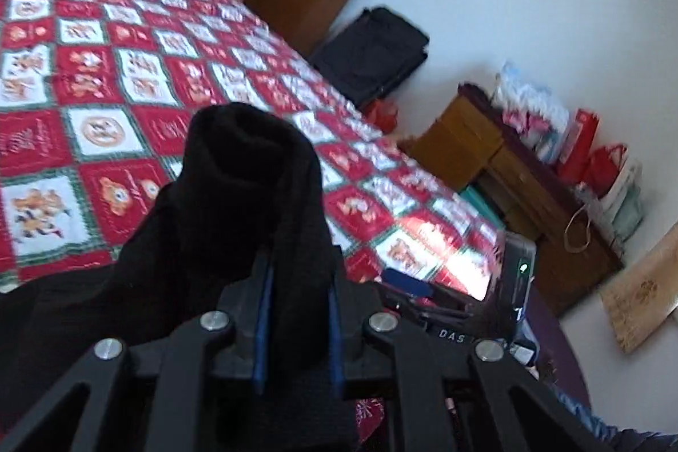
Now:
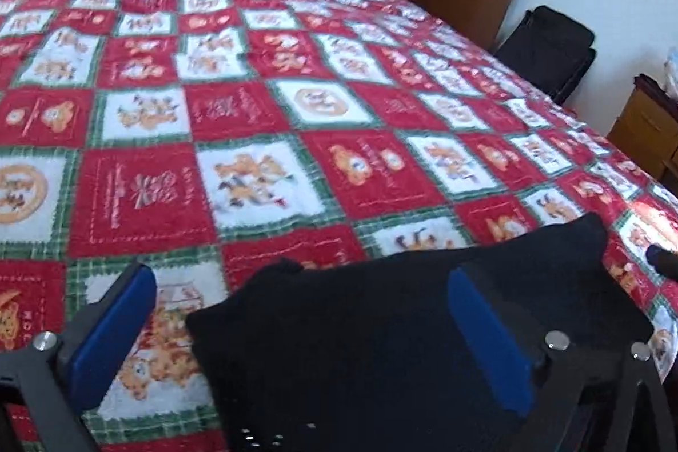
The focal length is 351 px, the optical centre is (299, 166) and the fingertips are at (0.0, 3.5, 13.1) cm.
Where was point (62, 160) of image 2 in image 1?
out of view
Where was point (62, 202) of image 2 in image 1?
out of view
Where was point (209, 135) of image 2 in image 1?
[11, 171]
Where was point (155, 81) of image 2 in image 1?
out of view
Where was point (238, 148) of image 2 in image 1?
[30, 183]
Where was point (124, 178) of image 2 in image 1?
out of view
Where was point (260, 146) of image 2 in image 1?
[47, 180]
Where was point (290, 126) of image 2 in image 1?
[72, 159]
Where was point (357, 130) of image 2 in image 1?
[128, 160]
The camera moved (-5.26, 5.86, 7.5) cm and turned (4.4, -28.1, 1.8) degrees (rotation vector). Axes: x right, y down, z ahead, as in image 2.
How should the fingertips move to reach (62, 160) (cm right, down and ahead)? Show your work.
Same point in image 1: out of view, so can't triangulate
Estimated depth ≈ 20.5 cm
Right of the camera ≈ -16.6 cm
Down from the camera ≈ -0.4 cm
From the fingertips = (right, down, depth) - fingertips = (-16.6, -0.4, 20.5) - (0.0, 3.5, 13.1) = (-16.6, -3.9, 7.4) cm
Between the fingers? no
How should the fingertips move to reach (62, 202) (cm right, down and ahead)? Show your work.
Same point in image 1: out of view, so can't triangulate
Estimated depth ≈ 18.0 cm
Right of the camera ≈ -14.7 cm
Down from the camera ≈ 2.2 cm
From the fingertips = (right, down, depth) - fingertips = (-14.7, 2.2, 18.0) - (0.0, 3.5, 13.1) = (-14.7, -1.3, 4.9) cm
Between the fingers? no
